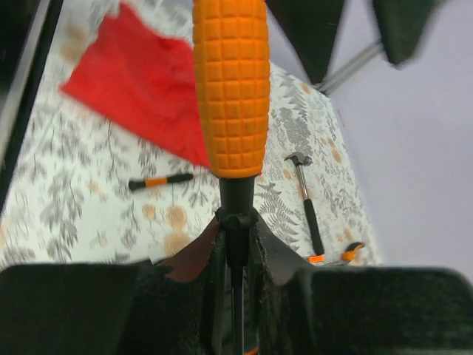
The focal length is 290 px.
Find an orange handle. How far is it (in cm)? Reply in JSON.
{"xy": [230, 27], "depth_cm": 8.5}
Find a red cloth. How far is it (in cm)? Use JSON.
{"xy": [134, 75], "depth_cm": 39.1}
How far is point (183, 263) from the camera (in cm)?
8.0
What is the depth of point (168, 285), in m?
0.04
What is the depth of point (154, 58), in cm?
42.8
